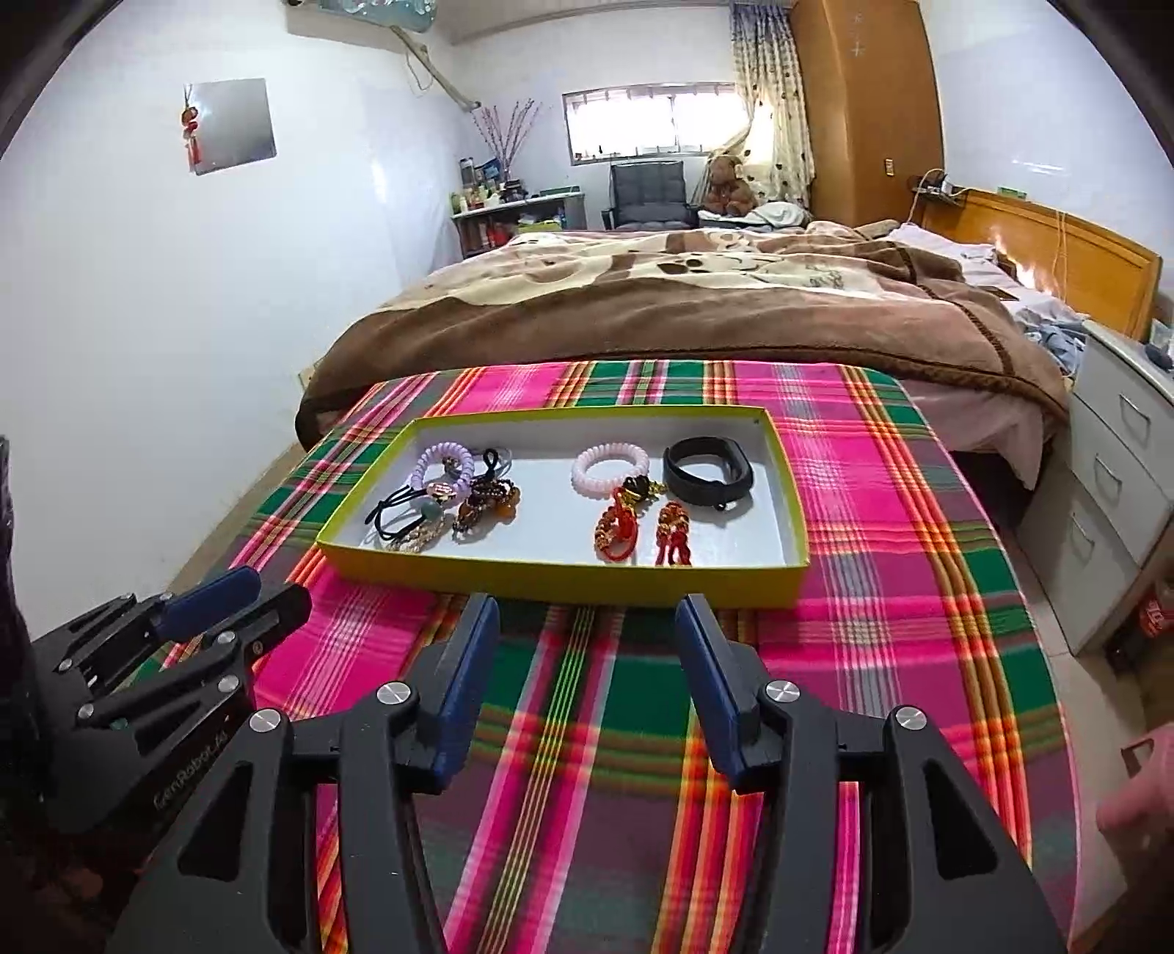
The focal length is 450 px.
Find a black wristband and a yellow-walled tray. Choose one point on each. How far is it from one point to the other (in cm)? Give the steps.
Black wristband: pixel (698, 492), depth ≈ 26.2 cm
Yellow-walled tray: pixel (560, 518), depth ≈ 28.2 cm
Offset across the image ≈ 8.4 cm
Depth offset = 28.2 − 26.2 = 2.0 cm
Total distance = √(offset across the image² + depth offset²) = √(8.4² + 2.0²) = 8.6 cm
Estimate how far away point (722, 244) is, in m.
1.212
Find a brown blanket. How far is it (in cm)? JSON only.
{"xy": [821, 293], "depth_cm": 82.2}
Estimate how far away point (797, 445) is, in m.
0.314
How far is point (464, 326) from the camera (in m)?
0.797
